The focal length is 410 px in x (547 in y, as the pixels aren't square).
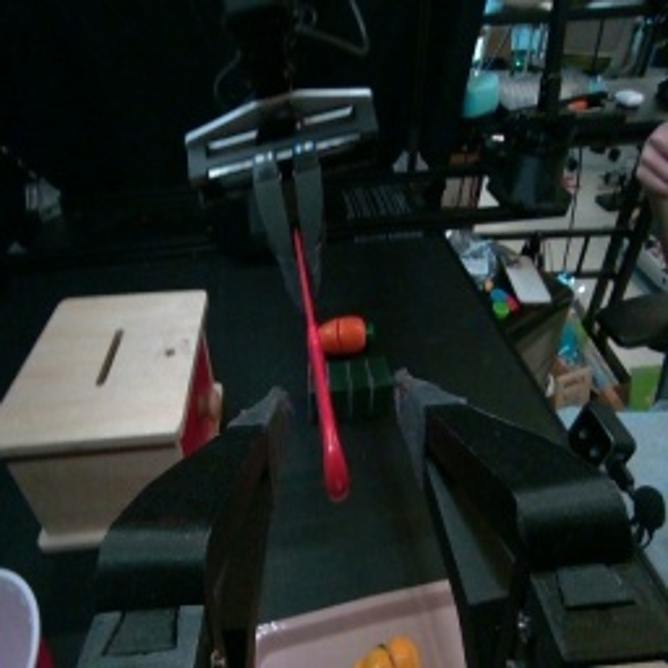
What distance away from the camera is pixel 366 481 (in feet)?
1.481

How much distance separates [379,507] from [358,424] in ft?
0.307

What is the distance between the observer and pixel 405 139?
3.298 feet

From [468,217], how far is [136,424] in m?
0.730

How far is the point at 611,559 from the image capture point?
0.073 metres

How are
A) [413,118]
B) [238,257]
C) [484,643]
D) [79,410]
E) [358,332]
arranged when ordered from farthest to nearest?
[413,118]
[238,257]
[358,332]
[79,410]
[484,643]

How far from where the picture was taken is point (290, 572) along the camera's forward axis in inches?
15.06

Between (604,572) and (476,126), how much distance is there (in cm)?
119.5

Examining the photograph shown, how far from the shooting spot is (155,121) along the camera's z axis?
842 millimetres

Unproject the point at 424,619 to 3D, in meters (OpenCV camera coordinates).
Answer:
(0.072, 0.171, 0.327)

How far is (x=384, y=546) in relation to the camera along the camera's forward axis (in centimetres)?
40.2

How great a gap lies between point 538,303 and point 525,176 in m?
0.286

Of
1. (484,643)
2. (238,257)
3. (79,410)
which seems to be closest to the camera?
(484,643)

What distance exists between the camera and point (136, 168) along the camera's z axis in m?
0.884

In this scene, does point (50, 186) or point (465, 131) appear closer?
point (50, 186)

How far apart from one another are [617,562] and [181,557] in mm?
77

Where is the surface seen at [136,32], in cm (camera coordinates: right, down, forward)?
(-37.3, -43.1, 76.2)

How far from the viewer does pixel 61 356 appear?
0.381 meters

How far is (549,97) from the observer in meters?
0.849

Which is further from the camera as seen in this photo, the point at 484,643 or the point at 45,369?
the point at 45,369

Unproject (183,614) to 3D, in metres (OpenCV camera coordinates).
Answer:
(-0.026, 0.035, 0.069)

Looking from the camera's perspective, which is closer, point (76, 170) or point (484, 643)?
point (484, 643)
